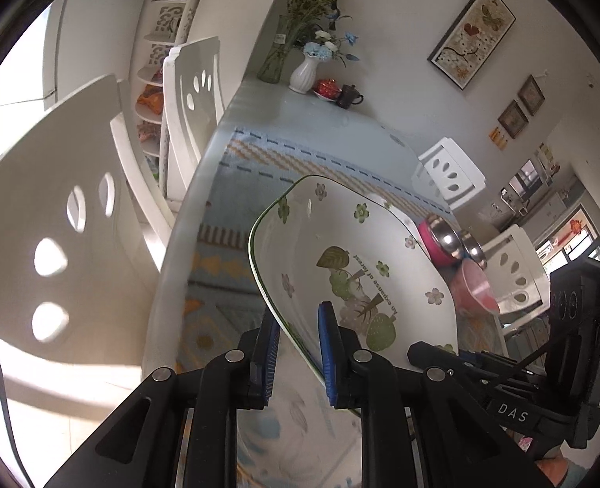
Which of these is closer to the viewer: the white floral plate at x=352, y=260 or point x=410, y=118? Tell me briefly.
The white floral plate at x=352, y=260.

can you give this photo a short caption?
robot gripper at a dining table

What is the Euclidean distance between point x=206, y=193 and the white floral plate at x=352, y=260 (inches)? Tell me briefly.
About 9.8 inches apart.

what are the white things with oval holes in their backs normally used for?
they're chairs, so they're for sitting on.

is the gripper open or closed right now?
it's open, with a gap between its two fingers.

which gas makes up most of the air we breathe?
nitrogen

